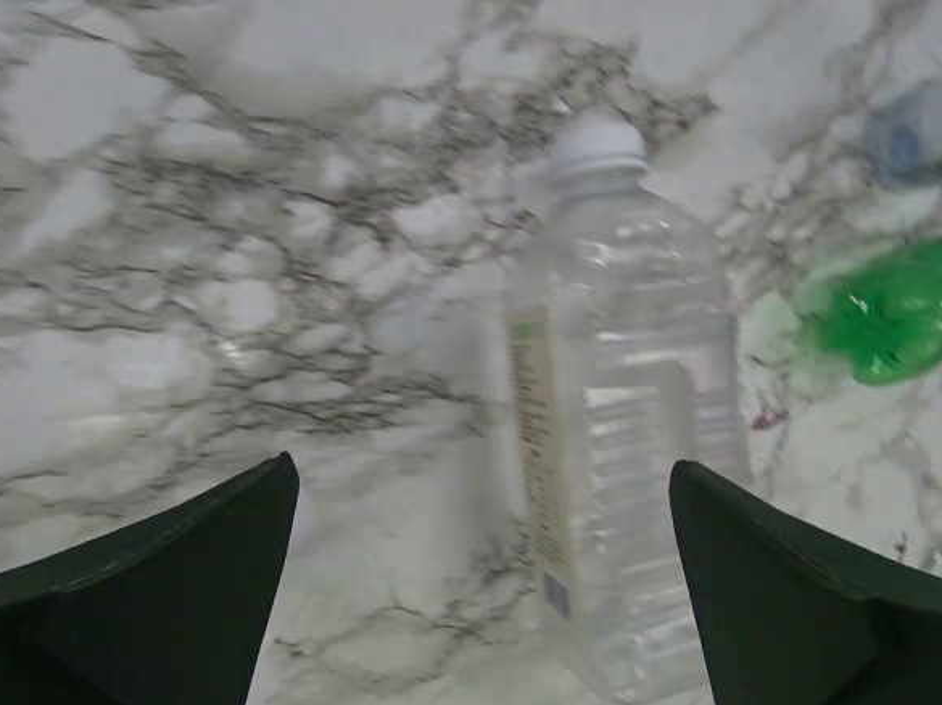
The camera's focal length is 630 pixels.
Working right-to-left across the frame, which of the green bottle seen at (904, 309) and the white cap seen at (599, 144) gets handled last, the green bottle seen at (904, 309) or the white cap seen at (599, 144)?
the white cap
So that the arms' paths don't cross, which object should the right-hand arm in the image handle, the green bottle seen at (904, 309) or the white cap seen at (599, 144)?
the green bottle
